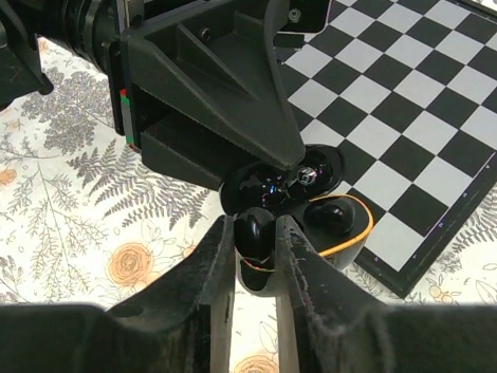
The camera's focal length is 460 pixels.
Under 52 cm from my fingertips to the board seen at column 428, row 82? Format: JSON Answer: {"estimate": true}
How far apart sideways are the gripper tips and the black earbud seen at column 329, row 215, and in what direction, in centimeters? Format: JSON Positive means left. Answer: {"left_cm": -2.7}
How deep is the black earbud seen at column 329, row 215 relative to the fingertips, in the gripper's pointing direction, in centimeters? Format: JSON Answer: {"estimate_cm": 1.3}
